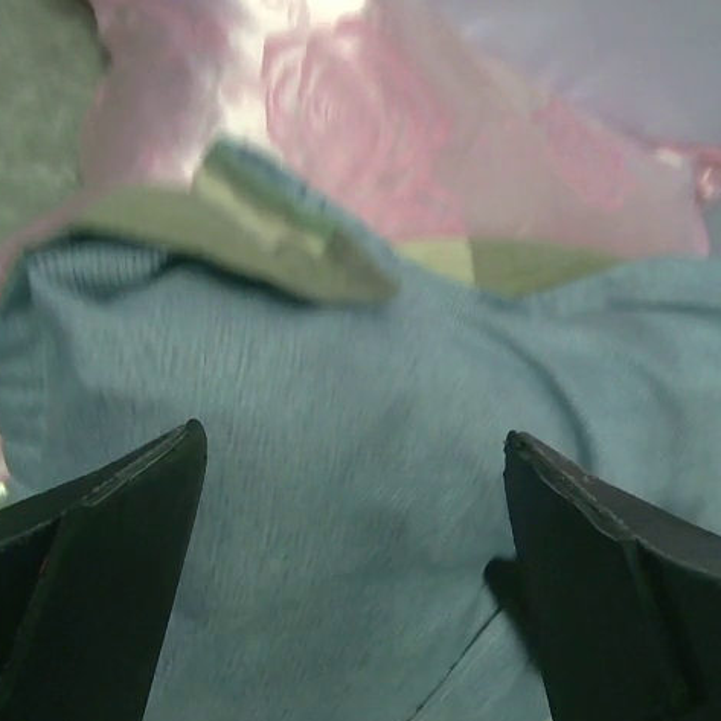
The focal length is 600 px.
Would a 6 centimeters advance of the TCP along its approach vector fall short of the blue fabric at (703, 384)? Yep
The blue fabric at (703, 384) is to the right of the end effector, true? Yep
